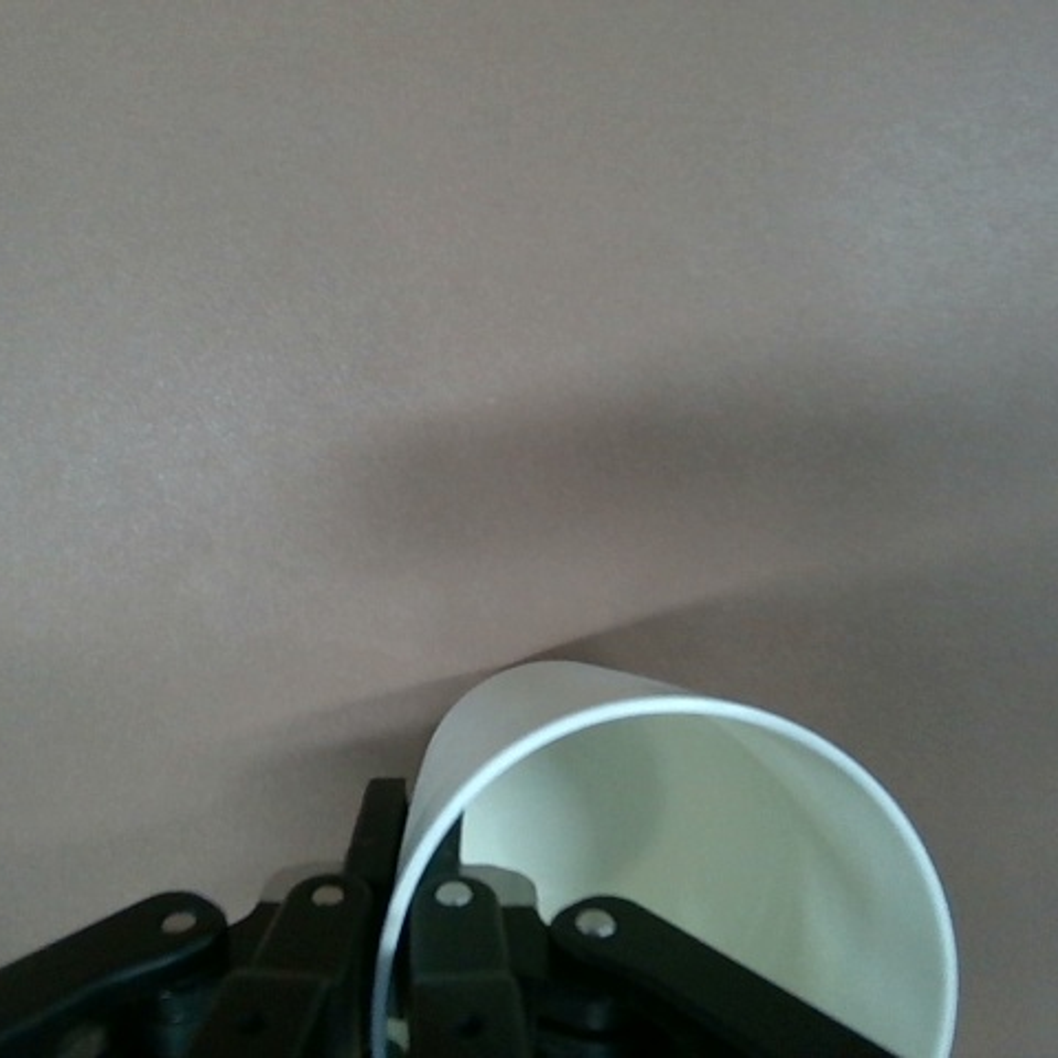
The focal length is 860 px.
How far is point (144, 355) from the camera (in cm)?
18.8
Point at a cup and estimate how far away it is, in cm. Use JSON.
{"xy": [594, 781], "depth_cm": 19.2}
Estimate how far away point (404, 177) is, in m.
0.184
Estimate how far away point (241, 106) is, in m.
0.183
